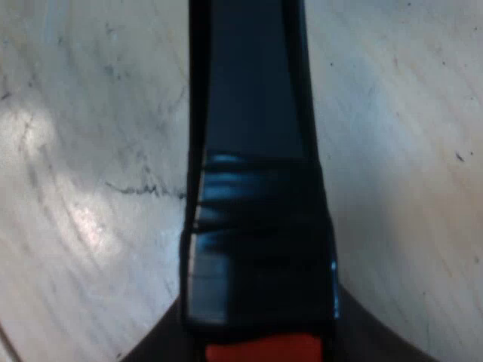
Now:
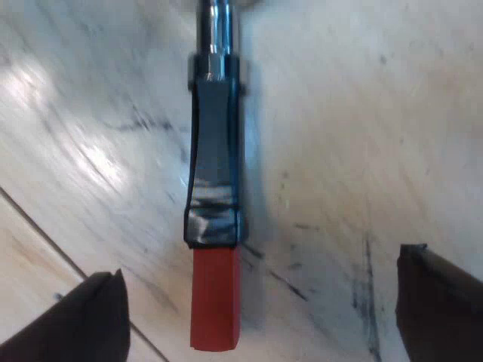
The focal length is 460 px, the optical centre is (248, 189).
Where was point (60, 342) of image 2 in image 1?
on the gripper
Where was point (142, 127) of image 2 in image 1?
[151, 193]
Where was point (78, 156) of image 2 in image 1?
[61, 218]
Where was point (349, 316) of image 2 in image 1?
out of view
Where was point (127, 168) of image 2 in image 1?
[120, 241]
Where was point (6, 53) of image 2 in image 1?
[8, 83]
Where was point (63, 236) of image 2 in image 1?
[17, 318]
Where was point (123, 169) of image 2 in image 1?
[114, 241]
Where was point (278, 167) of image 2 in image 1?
hidden
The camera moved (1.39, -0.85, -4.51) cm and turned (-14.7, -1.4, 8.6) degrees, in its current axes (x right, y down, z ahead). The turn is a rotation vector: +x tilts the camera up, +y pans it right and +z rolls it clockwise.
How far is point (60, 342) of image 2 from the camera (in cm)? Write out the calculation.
Match in image 1: it moves with the camera, so can't triangulate
Depth ≈ 8.0 cm
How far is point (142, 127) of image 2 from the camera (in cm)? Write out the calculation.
Match in image 1: (151, 193)
Lens distortion: small
With the camera's turn undone = (151, 193) rotated by (14.7, 1.4, -8.6) degrees = (153, 88)
Parallax in y = 88 − 127 = -39 px
Pixels from centre = 88 − 189 = -101 px
Depth = (focal length × move down − pixels from centre × move ahead) ÷ parallax = (460 × (-0.85) − (-101) × (-4.51)) ÷ (-39) = (-391 − 455.51) ÷ (-39) = -846.51 ÷ (-39) = 21.7 cm
